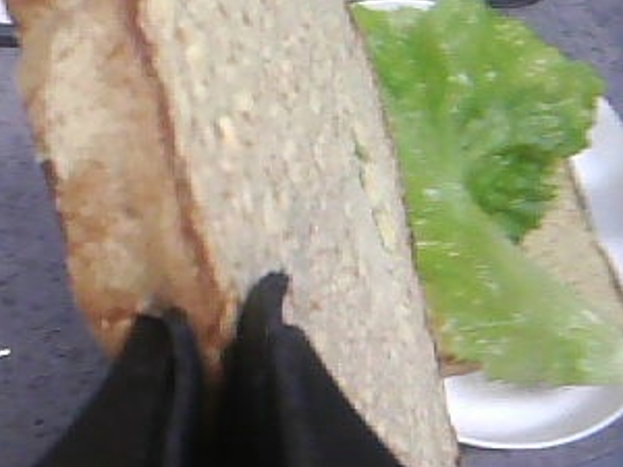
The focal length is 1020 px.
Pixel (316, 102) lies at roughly 16.5 centimeters from the camera.
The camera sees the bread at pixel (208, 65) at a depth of 13.0 centimeters.
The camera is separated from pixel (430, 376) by 19.4 centimeters.
